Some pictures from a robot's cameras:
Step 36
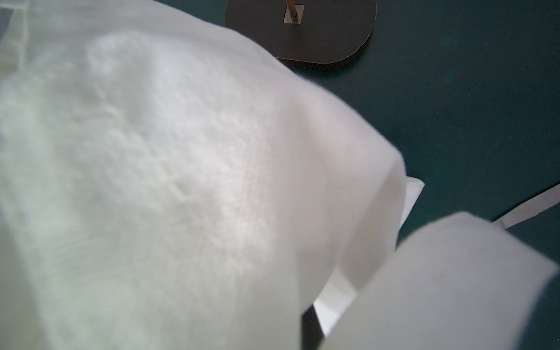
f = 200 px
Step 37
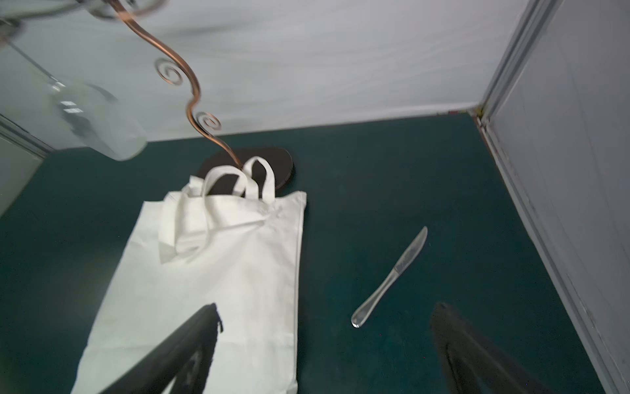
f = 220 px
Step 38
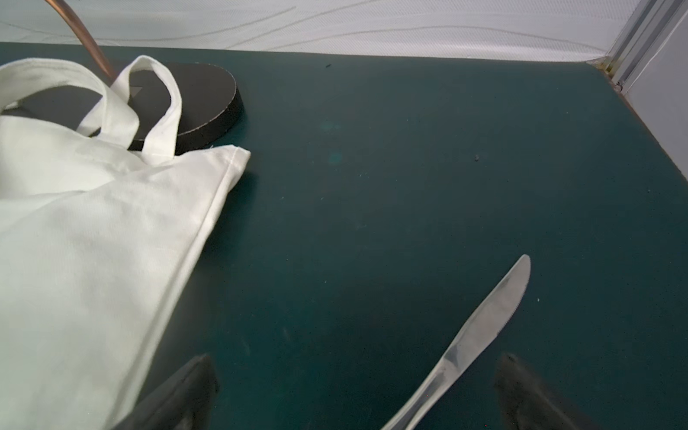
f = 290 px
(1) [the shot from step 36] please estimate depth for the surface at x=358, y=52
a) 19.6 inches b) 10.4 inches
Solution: b
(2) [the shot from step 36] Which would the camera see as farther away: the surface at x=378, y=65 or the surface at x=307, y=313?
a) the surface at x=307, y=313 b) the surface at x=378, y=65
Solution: b
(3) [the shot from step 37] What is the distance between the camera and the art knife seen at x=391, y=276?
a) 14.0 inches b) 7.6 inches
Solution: a
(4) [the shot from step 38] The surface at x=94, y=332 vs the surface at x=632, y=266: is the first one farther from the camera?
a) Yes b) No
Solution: b
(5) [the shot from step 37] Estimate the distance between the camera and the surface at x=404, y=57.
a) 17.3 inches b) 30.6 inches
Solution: a
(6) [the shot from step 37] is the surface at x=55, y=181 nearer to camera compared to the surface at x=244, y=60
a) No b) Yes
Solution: a
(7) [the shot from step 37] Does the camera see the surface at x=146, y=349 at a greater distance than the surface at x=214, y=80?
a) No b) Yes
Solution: a
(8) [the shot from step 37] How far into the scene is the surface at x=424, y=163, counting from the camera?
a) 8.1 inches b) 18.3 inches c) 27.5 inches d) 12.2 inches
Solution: b
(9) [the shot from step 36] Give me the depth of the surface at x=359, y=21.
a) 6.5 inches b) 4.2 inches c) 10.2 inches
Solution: c
